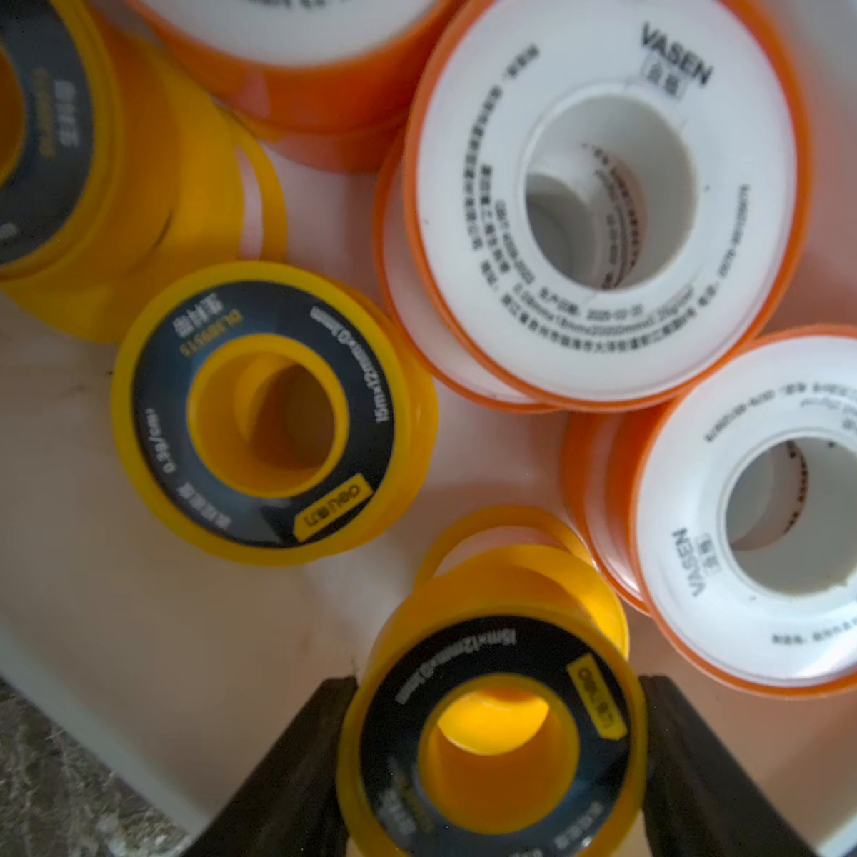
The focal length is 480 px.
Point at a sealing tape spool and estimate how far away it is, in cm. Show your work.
Location: (606, 150)
Edges: (405, 205), (808, 205)
Span in the image = 808 - 405 = 403 px
True span ≈ 6.9 cm
Distance from the camera = focal length * true span / span in the image = 480 * 6.9 / 403 = 8.2 cm
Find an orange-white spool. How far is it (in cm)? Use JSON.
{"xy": [853, 519], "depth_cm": 10.3}
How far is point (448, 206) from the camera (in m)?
0.08
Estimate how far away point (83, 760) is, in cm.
14.5
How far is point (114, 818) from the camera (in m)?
0.15
